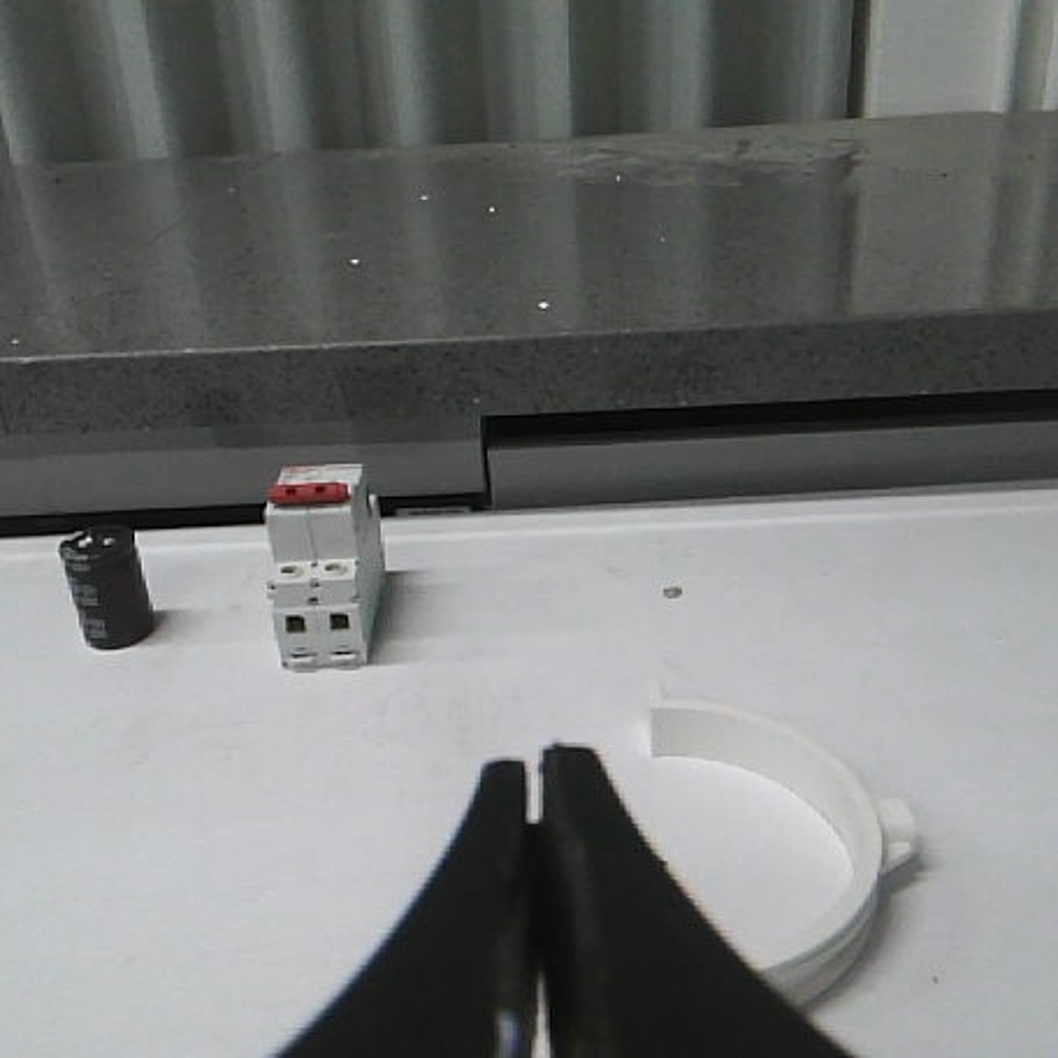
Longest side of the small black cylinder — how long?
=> about 53 mm
